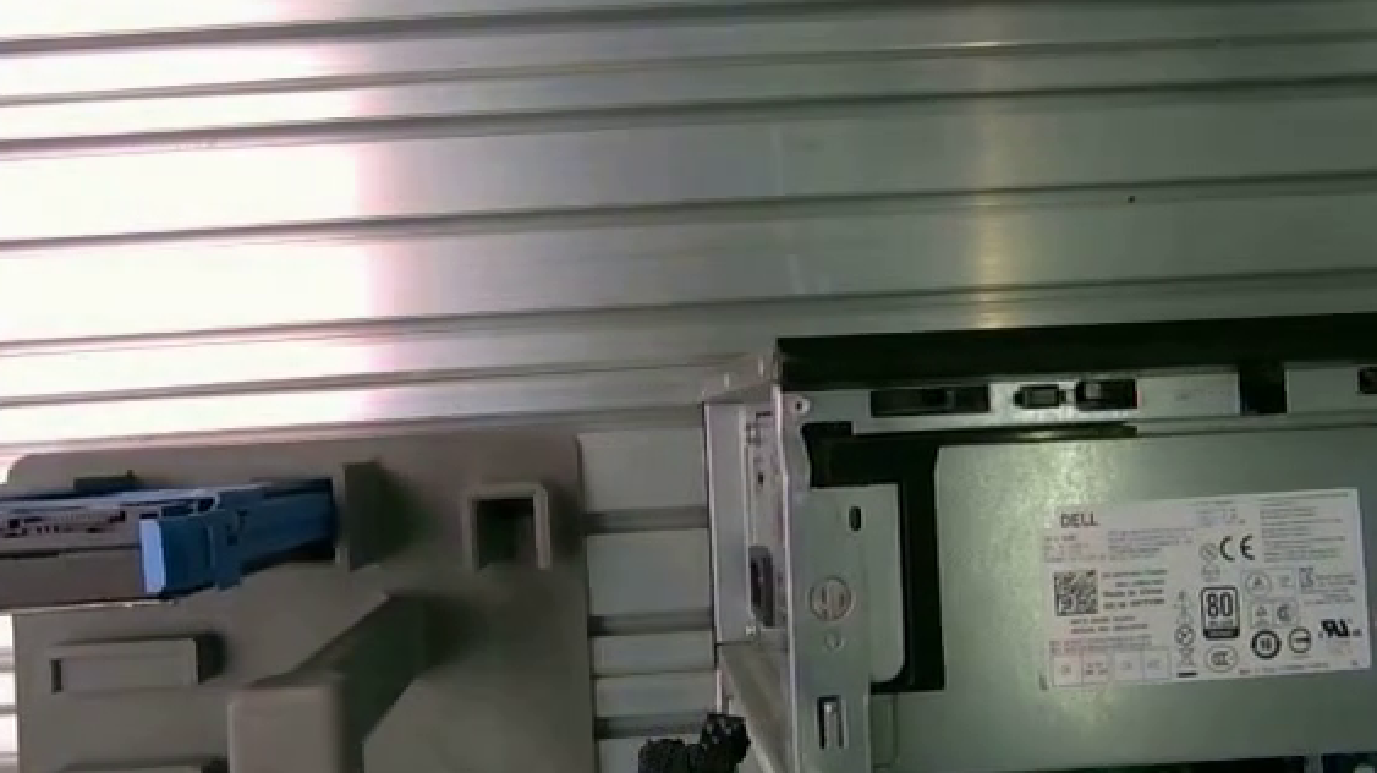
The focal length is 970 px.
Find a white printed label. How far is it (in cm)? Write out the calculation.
Pixel: (1202, 588)
Endpoints: (1047, 600), (1367, 578)
Span in pixels = √((1367 − 1047)² + (600 − 578)²) = 321 px
Physical span ≈ 7.6 cm
Depth = focal length × physical span ÷ span in pixels = 970 × 7.6 ÷ 321 = 23.0 cm
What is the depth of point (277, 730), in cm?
22.9
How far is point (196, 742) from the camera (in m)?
0.363
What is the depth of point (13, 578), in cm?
21.9
